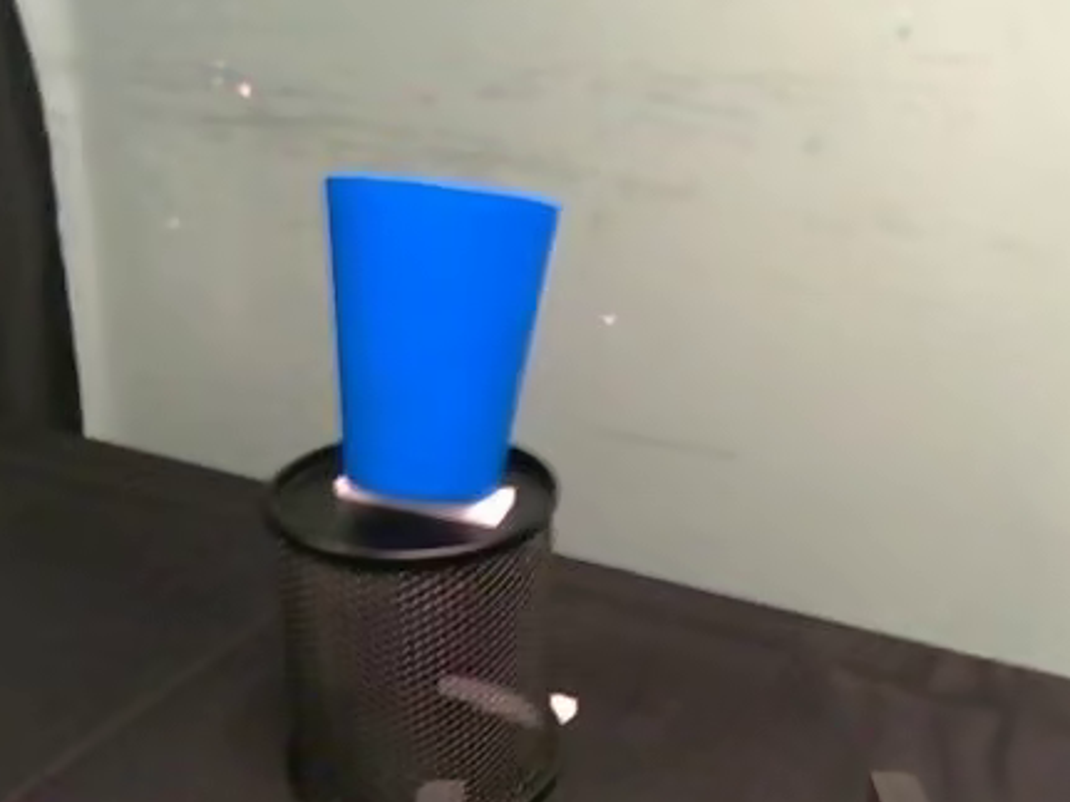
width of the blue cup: 5.0 centimeters
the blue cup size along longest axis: 8.2 centimeters
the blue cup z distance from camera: 24.5 centimeters
